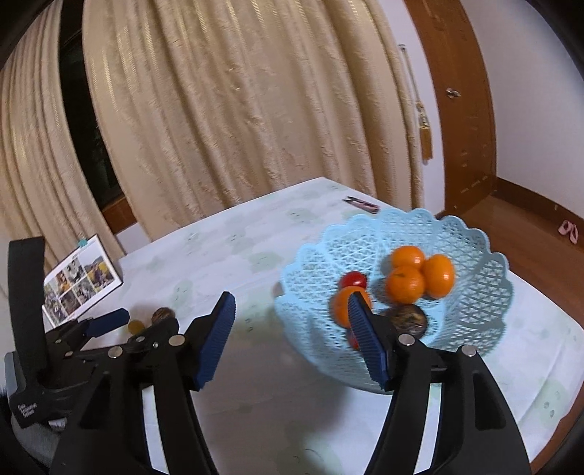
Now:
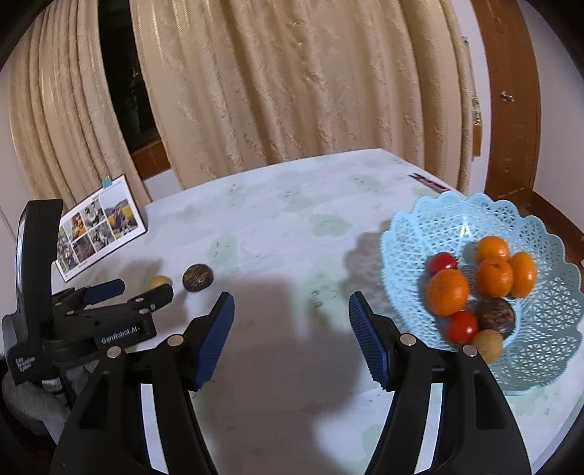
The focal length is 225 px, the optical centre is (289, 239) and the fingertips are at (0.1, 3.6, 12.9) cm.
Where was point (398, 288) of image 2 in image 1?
[302, 309]
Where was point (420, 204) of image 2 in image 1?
[328, 233]
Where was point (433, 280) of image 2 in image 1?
[337, 297]
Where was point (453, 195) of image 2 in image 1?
[362, 217]
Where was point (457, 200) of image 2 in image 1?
[368, 220]
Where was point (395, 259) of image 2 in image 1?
[302, 285]
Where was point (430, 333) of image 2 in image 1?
[336, 343]
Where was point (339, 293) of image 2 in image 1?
[266, 318]
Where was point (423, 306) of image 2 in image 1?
[332, 320]
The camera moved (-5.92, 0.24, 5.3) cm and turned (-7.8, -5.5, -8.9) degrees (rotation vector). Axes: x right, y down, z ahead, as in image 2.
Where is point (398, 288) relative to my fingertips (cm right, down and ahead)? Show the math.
In image 1: (302, 309)
Lens distortion: too large to triangulate
Depth ~ 14.6 cm
Right of the camera ~ 7.8 cm
Down from the camera ~ 3.5 cm
Offset = (right, down, depth) - fingertips = (7.8, 3.5, 14.6) - (0.1, 3.6, 12.9) = (7.7, -0.1, 1.7) cm
Between the fingers? no
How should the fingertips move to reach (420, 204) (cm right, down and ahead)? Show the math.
In image 1: (328, 233)
Lens distortion: too large to triangulate
Depth ~ 19.5 cm
Right of the camera ~ 13.0 cm
Down from the camera ~ -3.5 cm
Offset = (right, down, depth) - fingertips = (13.0, -3.5, 19.5) - (0.1, 3.6, 12.9) = (12.9, -7.1, 6.6) cm
Between the fingers? no
